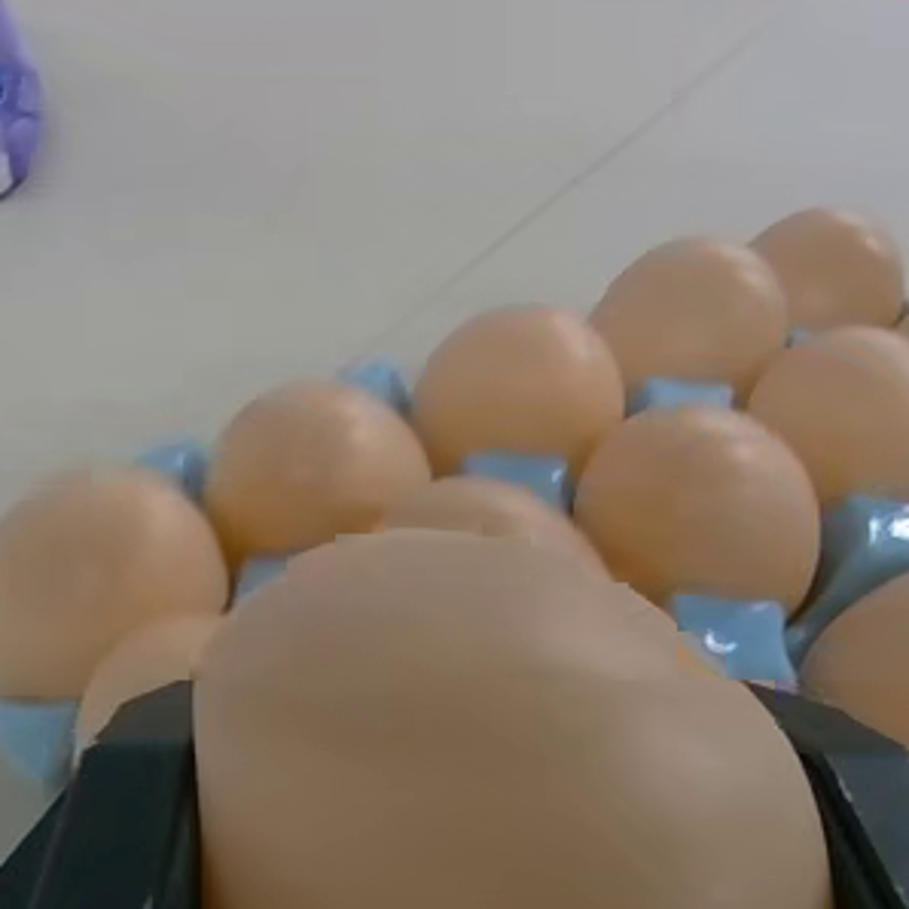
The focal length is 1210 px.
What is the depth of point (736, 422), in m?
0.191
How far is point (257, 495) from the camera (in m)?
0.188
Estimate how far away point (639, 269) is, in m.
0.234
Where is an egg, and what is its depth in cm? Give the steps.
Location: (517, 889)
Endpoints: (207, 901), (828, 867)
Apparent size = sqrt((828 - 207)**2 + (901 - 867)**2) = 622 px
Real size ~ 3.7 cm
Depth = focal length * real size / apparent size = 1210 * 3.7 / 622 = 7.2 cm
